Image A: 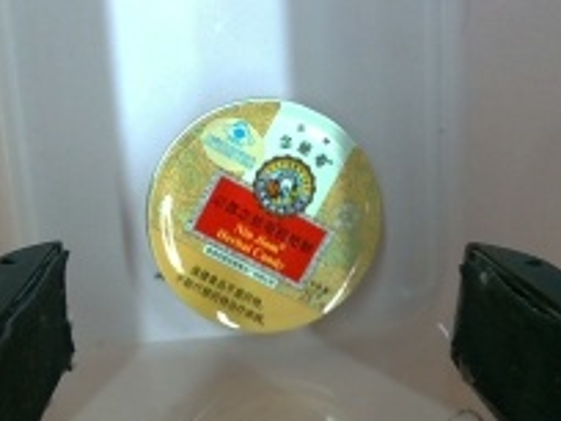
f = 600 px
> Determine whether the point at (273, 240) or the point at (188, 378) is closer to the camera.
I'd say the point at (273, 240).
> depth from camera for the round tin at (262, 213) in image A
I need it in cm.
About 18 centimeters from the camera.
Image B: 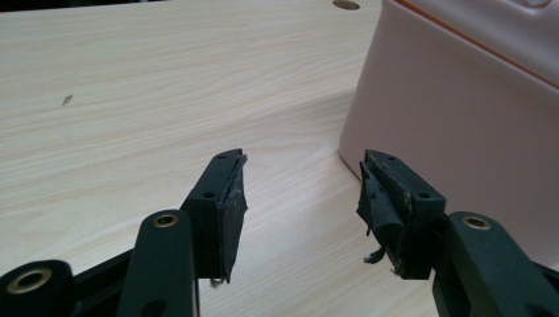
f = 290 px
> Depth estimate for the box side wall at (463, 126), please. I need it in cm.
The box side wall at (463, 126) sits about 14 centimeters away.
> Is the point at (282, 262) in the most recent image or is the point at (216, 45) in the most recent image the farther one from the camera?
The point at (216, 45) in the most recent image.
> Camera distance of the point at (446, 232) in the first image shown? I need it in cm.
Depth: 21 centimeters.
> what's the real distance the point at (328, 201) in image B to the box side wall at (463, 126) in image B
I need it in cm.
Best guess: 11 centimeters.
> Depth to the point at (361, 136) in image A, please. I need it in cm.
It's roughly 20 centimeters from the lens.
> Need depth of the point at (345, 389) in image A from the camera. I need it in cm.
Depth: 22 centimeters.
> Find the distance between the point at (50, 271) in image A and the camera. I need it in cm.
9 centimeters.
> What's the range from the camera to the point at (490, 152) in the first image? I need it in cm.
21 centimeters, roughly.
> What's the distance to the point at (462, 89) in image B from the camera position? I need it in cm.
It's 13 centimeters away.
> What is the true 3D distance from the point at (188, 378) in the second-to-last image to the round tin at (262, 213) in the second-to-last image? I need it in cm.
Best guess: 7 centimeters.
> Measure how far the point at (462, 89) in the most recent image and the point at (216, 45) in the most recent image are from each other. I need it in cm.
approx 30 centimeters
